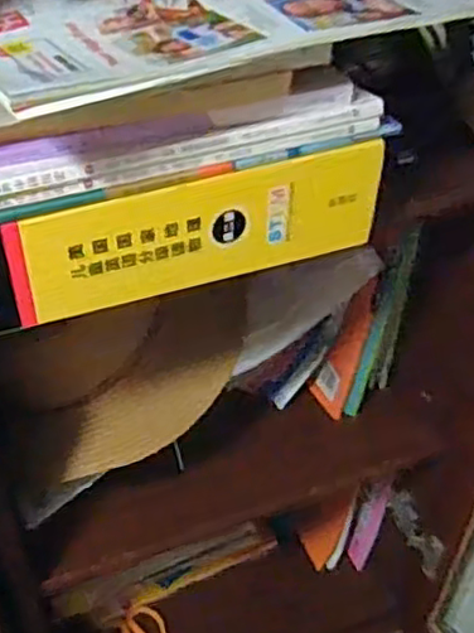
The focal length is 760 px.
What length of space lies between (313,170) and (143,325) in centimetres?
23.1

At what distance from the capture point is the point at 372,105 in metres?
0.469

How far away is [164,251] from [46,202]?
77 mm

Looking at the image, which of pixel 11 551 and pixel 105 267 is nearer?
pixel 105 267

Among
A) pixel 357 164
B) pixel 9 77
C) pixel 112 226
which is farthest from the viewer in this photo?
pixel 357 164

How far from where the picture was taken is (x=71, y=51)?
15.76 inches

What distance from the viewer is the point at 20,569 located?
592mm

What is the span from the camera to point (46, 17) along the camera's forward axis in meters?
0.435

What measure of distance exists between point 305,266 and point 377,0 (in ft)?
0.782

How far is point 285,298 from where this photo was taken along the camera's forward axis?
66.9 cm

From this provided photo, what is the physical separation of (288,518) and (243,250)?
1.964ft

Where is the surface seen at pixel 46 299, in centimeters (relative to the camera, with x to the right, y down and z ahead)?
(-11.1, -0.9, 44.3)

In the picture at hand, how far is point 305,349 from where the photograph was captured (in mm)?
773

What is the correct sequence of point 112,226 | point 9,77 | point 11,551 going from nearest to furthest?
1. point 9,77
2. point 112,226
3. point 11,551

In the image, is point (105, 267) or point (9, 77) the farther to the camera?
point (105, 267)

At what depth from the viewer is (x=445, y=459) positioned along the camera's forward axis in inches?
30.59

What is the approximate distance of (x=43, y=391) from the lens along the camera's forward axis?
0.624 m

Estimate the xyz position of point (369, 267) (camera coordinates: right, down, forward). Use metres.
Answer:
(0.107, -0.035, 0.666)

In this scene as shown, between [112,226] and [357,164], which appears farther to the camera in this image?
[357,164]

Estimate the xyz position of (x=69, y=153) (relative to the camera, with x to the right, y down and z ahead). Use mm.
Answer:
(-90, -84, 425)

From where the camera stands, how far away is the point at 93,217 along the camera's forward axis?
431mm

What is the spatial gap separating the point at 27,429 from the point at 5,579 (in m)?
0.126

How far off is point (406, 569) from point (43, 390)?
49.8 cm
